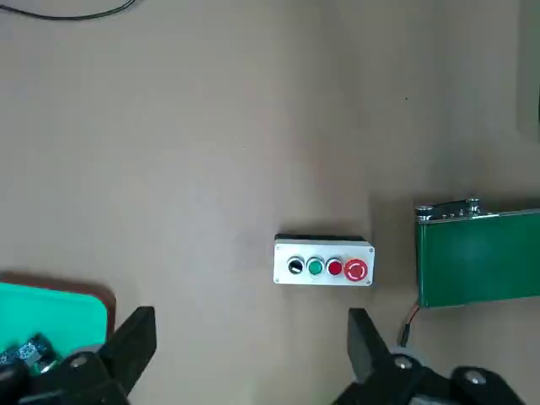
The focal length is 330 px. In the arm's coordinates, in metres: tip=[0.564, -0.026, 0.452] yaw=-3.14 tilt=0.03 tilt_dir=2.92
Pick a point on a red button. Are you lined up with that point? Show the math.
Red button: at (355, 267)
Where the gripper would land: (264, 201)
Gap right in the picture ≈ 0.151 m
Gap up in the picture ≈ -0.100 m
Picture right, in the arm's axes = (cos(yaw), sin(yaw)) = (cos(-3.14), sin(-3.14)) = (-1.000, -0.002)
Picture up, in the arm's axes = (-sin(yaw), cos(yaw)) = (0.002, -1.000)
Move = gap right · picture right + gap up · picture up = 0.151 · (-1.000, -0.002) + (-0.100) · (0.002, -1.000) = (-0.151, 0.100) m
Target = tip + move = (0.564, -0.026) + (-0.151, 0.100) = (0.413, 0.074) m
Distance to move = √((-0.151)² + 0.100²) = 0.181 m
Lined up (within 0.02 m)? 0.181 ≥ 0.02, so no
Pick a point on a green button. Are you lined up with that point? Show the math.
Green button: at (315, 266)
Where the gripper would land: (264, 201)
Gap right in the picture ≈ 0.087 m
Gap up in the picture ≈ -0.099 m
Picture right, in the arm's axes = (cos(yaw), sin(yaw)) = (cos(-3.14), sin(-3.14)) = (-1.000, -0.002)
Picture up, in the arm's axes = (-sin(yaw), cos(yaw)) = (0.002, -1.000)
Move = gap right · picture right + gap up · picture up = 0.087 · (-1.000, -0.002) + (-0.099) · (0.002, -1.000) = (-0.087, 0.099) m
Target = tip + move = (0.564, -0.026) + (-0.087, 0.099) = (0.477, 0.073) m
Distance to move = √((-0.087)² + 0.099²) = 0.132 m
Lined up (within 0.02 m)? 0.132 ≥ 0.02, so no
